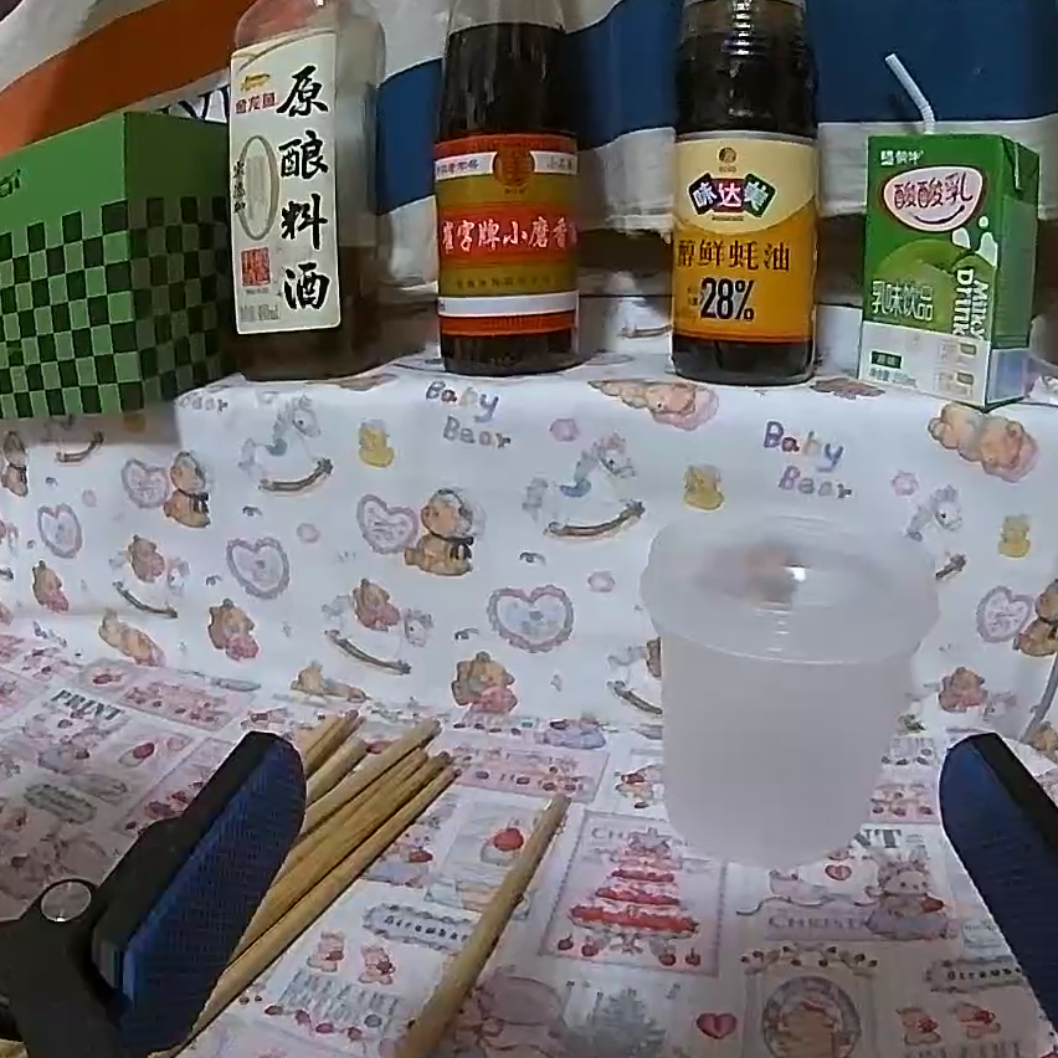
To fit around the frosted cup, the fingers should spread 0.079 meters.
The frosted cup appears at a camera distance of 0.210 meters.
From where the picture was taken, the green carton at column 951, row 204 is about 0.262 meters away.
